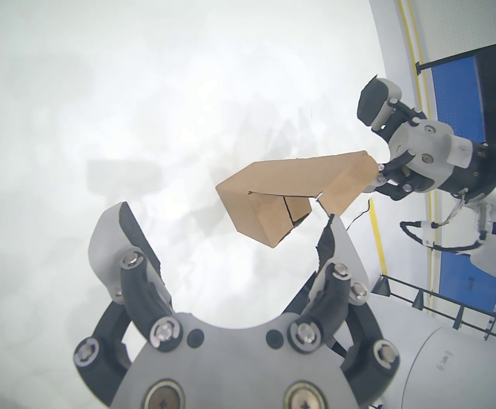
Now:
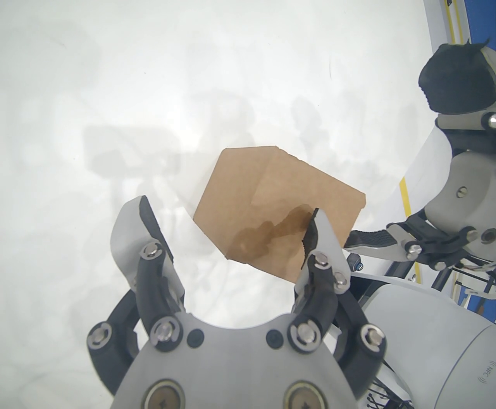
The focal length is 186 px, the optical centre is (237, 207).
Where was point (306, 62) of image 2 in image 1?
[295, 106]
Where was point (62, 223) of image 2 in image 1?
[126, 179]
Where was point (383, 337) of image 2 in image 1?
on the gripper
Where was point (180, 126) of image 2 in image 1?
[213, 131]
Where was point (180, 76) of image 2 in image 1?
[218, 102]
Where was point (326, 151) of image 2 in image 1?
hidden
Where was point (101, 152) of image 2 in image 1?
[162, 137]
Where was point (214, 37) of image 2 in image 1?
[241, 83]
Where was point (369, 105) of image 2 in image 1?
[338, 142]
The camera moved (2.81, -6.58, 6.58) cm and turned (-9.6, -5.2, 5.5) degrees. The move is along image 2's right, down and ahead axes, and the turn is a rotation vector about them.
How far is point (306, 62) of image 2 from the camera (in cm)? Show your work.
Same point in image 1: (295, 106)
Lens distortion: too large to triangulate
Depth by eye ≈ 20.5 cm
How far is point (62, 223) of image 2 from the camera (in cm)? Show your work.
Same point in image 1: (126, 179)
Lens distortion: too large to triangulate
Depth by eye ≈ 13.7 cm
